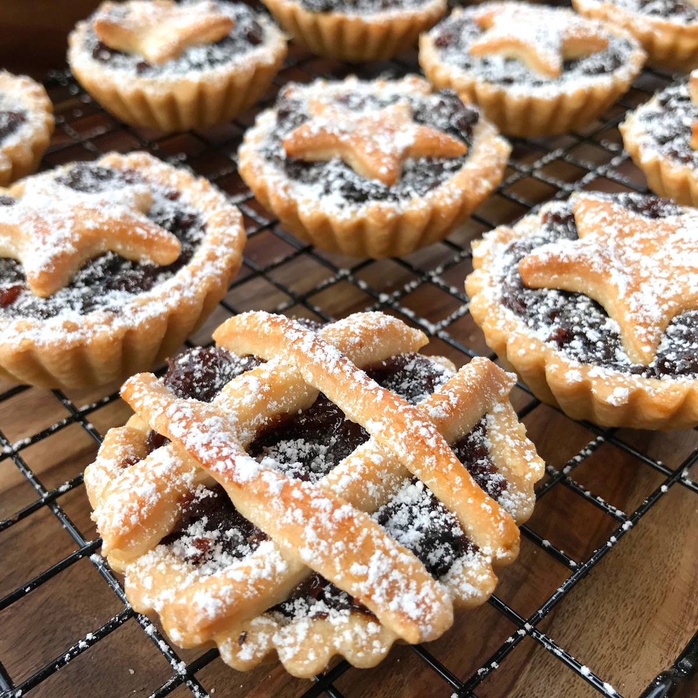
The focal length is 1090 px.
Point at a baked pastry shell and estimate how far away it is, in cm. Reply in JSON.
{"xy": [319, 631], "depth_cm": 16.4}
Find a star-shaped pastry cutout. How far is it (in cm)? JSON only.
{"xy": [369, 139], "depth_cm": 24.6}
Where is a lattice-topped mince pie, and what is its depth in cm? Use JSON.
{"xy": [312, 490], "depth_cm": 16.7}
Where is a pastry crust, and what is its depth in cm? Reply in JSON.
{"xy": [350, 484], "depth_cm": 17.1}
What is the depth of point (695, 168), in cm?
24.8
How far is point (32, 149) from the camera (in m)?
0.266
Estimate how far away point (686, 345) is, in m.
0.204
